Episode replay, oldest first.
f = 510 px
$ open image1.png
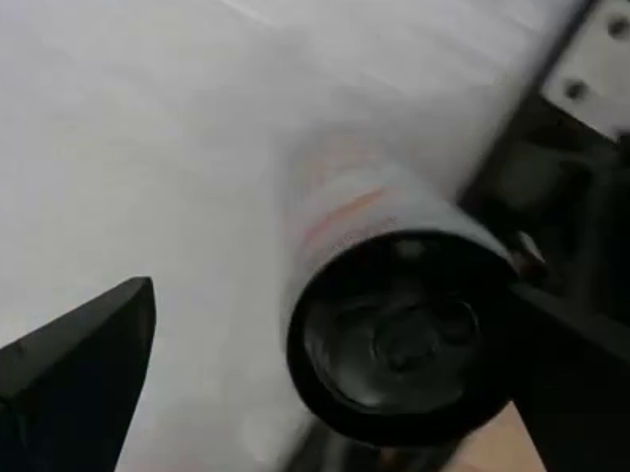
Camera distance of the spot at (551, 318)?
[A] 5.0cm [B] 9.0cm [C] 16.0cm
B
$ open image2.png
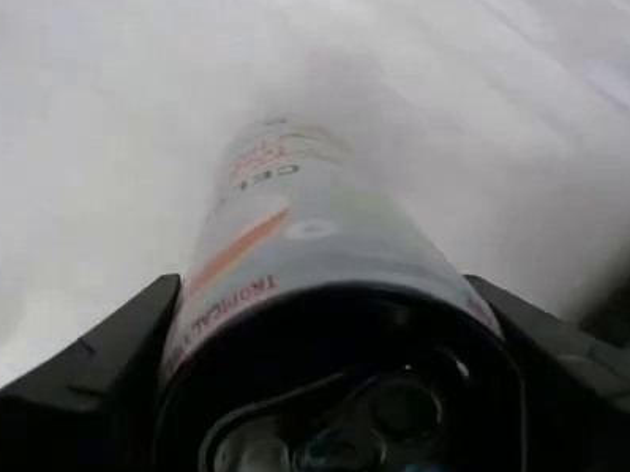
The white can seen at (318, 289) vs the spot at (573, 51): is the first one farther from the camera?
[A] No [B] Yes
A
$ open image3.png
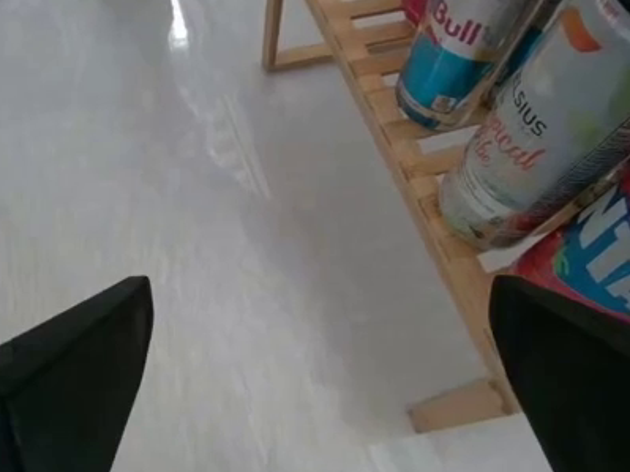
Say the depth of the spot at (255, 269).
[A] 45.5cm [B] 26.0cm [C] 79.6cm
A
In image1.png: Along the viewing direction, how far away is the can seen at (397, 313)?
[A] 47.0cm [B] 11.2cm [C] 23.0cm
B
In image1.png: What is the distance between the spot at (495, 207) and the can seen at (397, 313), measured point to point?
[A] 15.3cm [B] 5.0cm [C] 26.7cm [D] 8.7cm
A
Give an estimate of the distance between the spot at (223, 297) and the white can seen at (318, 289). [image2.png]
1.5cm
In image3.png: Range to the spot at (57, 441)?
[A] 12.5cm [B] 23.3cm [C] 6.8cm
C
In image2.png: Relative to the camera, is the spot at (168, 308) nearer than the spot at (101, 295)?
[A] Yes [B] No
A
